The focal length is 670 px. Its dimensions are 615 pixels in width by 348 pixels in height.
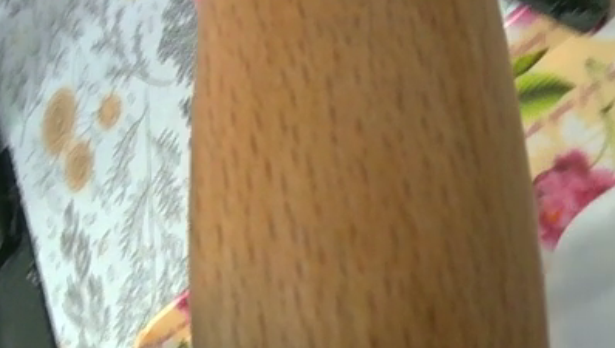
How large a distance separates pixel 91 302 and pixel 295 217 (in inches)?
13.22

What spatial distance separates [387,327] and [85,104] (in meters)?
0.379

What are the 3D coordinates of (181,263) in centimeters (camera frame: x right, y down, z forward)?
(-5.7, 4.2, 31.4)

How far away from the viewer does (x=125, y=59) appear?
378mm

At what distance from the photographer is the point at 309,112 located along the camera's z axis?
5.5cm

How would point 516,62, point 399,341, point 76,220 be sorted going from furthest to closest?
point 76,220
point 516,62
point 399,341

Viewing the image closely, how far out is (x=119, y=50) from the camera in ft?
1.256

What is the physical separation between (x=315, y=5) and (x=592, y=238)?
0.422 feet

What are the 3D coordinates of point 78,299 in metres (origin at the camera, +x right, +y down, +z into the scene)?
(-0.122, 0.068, 0.372)

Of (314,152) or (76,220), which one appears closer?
(314,152)

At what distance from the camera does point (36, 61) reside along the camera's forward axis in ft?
1.488

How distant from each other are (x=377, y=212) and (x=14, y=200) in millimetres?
431

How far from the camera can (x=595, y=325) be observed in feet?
0.512

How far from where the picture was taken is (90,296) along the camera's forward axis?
1.190 feet

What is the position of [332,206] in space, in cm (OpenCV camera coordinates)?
(0.2, 0.3, 5.1)

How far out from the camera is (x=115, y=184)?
364 millimetres

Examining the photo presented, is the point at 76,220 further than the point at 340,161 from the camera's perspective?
Yes

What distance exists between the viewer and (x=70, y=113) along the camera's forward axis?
16.15 inches

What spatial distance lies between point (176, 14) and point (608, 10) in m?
0.224

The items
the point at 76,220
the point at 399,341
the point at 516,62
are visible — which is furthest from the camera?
the point at 76,220

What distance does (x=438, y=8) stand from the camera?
6.0cm
